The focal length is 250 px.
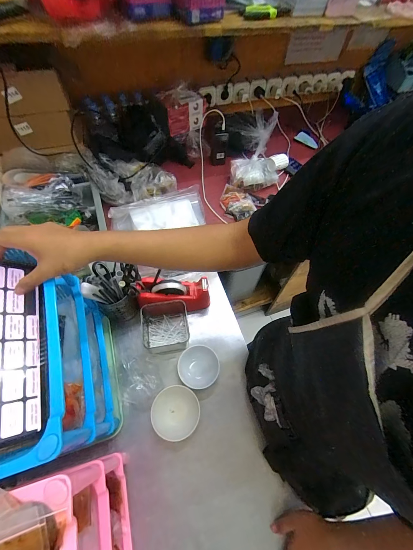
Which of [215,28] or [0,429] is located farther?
[215,28]

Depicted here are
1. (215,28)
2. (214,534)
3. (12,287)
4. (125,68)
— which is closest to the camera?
(12,287)

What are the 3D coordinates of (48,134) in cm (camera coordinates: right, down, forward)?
(-52.0, -46.1, 80.5)

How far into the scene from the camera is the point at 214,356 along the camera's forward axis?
0.64 meters

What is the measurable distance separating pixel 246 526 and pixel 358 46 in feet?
5.95

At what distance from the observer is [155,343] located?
65.4 cm

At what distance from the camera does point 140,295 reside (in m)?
0.62

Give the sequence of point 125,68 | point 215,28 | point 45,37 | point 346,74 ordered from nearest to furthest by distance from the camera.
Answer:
point 45,37 → point 215,28 → point 125,68 → point 346,74

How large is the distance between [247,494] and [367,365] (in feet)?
1.63

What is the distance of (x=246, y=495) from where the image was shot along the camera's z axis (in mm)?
515

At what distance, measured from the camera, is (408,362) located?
0.18 metres

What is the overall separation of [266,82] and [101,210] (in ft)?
3.04

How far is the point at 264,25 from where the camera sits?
26.32 inches

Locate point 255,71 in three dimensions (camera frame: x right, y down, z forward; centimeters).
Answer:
(21.7, -90.0, 108.5)

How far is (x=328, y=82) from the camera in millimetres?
1175

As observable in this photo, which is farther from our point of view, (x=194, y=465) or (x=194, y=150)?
(x=194, y=150)

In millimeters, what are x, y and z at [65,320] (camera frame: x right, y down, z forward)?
(-295, 94, 512)

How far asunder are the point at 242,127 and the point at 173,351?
2.869ft

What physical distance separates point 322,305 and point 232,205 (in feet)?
2.08

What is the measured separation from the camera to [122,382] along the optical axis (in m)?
0.59

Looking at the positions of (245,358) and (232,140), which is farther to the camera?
(232,140)

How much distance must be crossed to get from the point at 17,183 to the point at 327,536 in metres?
1.08

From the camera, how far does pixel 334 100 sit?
119.1cm
